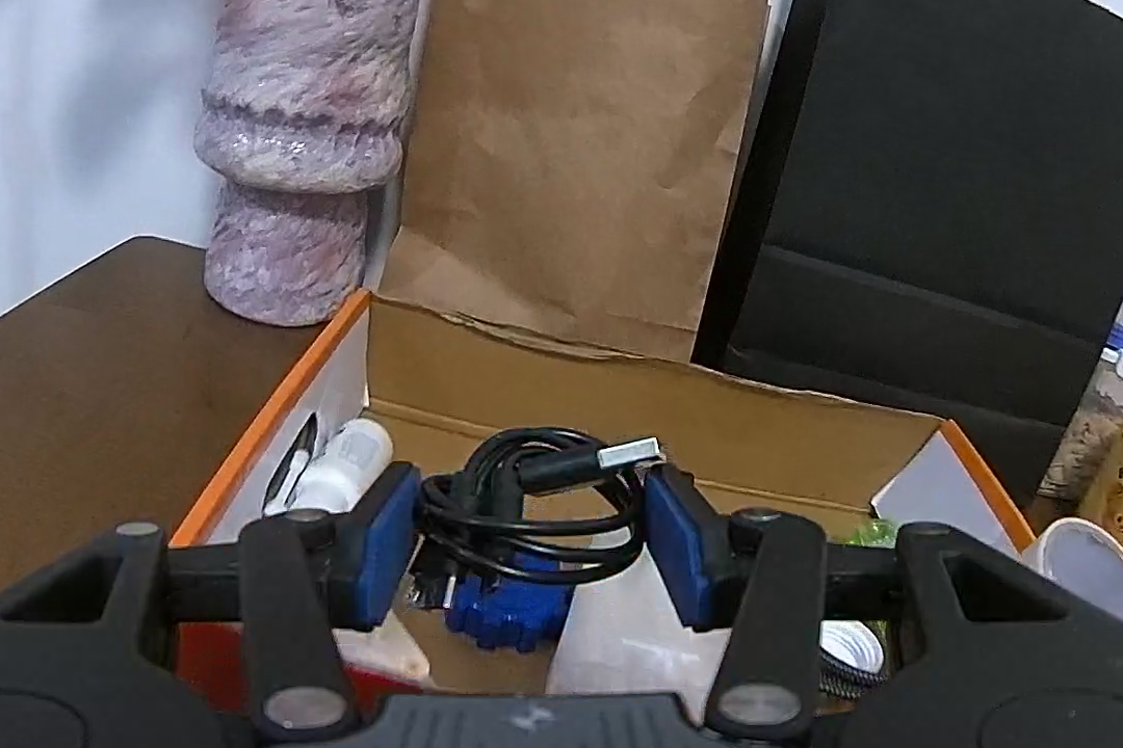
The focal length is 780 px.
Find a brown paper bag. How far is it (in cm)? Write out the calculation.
Position in the image: (582, 86)
Edge pixels: (425, 44), (745, 114)
Span in pixels = √((745 − 425)² + (114 − 44)²) = 328 px
Physical span ≈ 20.4 cm
Depth = focal length × physical span ÷ span in pixels = 780 × 20.4 ÷ 328 = 48.5 cm
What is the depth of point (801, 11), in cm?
42.6
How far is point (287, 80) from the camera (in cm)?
40.2
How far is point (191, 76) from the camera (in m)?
0.54
